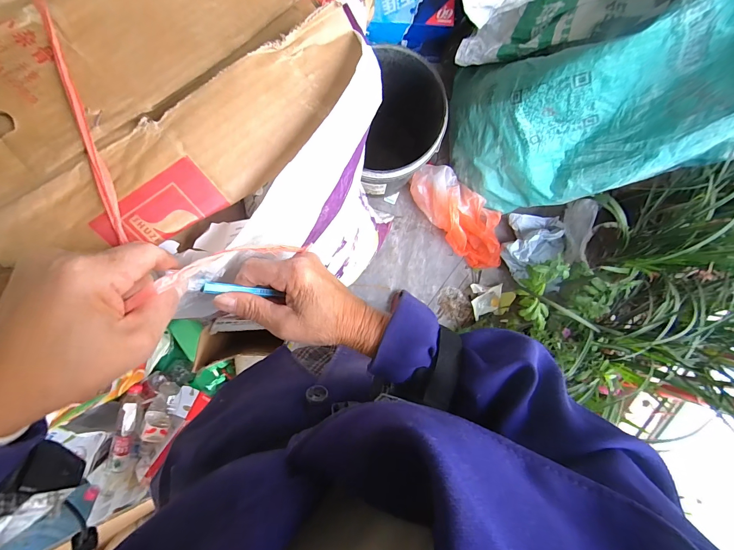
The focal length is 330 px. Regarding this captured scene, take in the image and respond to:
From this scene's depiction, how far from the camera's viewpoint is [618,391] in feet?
2.696

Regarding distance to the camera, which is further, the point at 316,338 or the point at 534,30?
the point at 534,30

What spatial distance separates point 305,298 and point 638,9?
104.7 centimetres

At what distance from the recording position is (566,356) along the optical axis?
904 mm

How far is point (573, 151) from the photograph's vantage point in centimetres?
85.5

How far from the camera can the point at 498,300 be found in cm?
115.8

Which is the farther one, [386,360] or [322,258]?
[322,258]

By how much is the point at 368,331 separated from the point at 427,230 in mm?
947

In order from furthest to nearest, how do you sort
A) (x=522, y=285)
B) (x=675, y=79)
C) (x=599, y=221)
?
(x=522, y=285) > (x=599, y=221) > (x=675, y=79)

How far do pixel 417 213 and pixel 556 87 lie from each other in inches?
19.86

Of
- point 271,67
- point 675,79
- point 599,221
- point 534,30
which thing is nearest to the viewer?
point 271,67

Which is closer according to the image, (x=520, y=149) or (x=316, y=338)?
(x=316, y=338)

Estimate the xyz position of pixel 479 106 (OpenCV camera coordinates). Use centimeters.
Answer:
(32.6, -48.6, 96.4)

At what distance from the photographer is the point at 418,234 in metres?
1.187

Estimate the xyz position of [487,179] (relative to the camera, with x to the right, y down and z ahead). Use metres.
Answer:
(0.358, -0.282, 0.988)

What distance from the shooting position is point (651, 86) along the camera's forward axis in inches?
27.66

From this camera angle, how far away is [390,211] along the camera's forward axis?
3.858 ft

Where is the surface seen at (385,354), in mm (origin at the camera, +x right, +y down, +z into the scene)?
(15, 66, 275)

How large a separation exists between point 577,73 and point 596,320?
0.590 metres

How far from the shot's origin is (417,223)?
3.830 ft

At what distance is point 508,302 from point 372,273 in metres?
0.489

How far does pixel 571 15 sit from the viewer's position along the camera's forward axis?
76.8 cm

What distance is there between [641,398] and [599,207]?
0.750 metres
